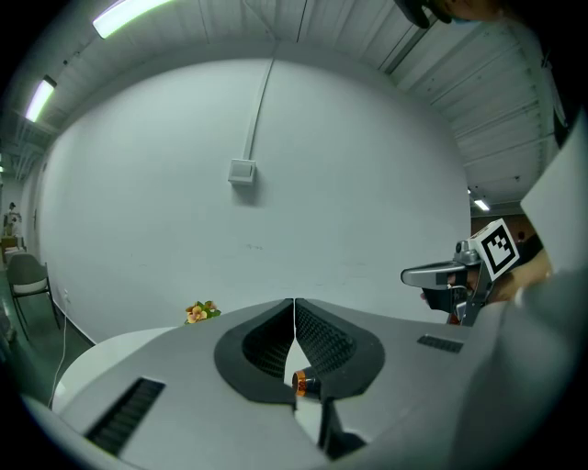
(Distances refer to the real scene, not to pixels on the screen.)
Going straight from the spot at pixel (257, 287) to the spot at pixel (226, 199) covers 351 millimeters.
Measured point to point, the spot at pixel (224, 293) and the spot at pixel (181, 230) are 292 millimeters apart.
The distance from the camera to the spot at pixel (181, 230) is 445 millimeters.
